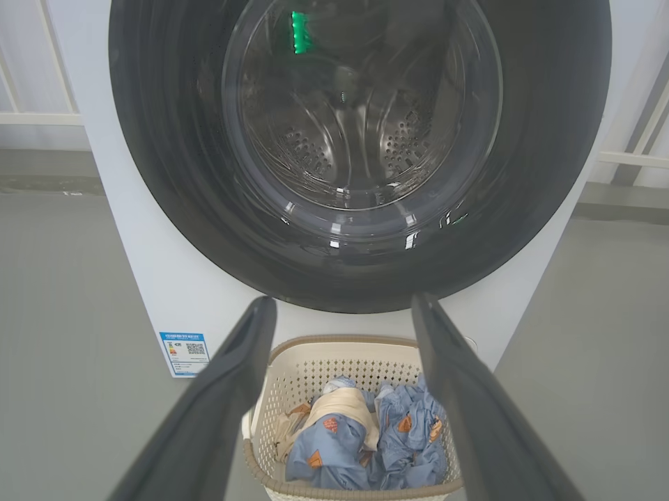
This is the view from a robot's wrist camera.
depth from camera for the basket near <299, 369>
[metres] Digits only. 0.555
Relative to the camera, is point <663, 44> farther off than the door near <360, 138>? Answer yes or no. Yes.
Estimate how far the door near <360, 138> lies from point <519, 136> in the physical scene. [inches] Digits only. 7.1
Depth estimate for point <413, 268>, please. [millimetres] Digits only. 433
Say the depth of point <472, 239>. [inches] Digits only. 16.2
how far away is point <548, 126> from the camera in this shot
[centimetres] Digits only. 34.1
